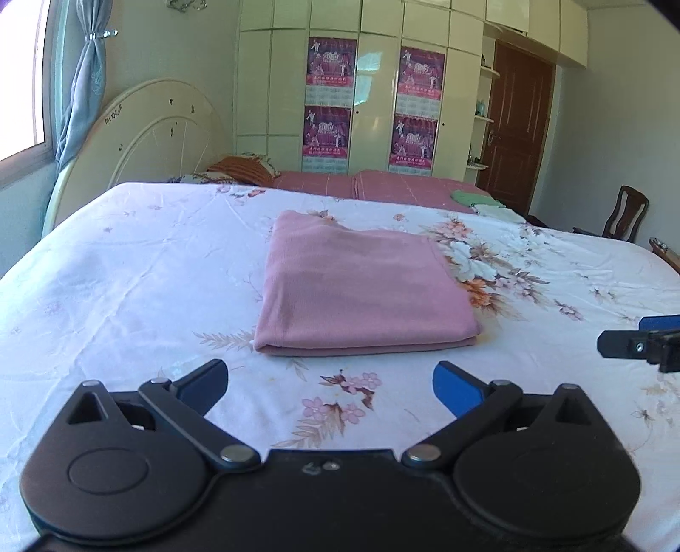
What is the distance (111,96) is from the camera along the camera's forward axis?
2.689ft

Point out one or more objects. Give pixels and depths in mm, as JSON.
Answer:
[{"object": "pink garment", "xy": [361, 288], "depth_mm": 380}]

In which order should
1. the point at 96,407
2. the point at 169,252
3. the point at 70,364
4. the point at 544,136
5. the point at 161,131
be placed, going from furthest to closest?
the point at 544,136
the point at 161,131
the point at 169,252
the point at 70,364
the point at 96,407

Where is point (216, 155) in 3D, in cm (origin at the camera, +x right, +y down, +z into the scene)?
(-81.0, -93.2, 196.6)

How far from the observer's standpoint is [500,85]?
2.440 m

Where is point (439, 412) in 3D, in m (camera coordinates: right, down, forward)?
(0.098, 0.113, 0.265)

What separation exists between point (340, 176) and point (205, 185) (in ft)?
5.111

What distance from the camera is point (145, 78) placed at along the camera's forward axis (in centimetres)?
100.4

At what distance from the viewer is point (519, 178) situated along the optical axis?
304.5 cm

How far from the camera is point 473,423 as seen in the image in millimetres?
72

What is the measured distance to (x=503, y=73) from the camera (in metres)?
2.351

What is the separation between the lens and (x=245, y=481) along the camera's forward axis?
52mm

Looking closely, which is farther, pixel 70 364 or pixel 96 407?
pixel 70 364

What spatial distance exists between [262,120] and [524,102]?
8.952ft

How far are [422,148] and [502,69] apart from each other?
142.8 cm

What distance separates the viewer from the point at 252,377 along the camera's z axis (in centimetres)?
28.8

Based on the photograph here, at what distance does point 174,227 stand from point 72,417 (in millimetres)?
535

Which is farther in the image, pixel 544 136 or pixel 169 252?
pixel 544 136
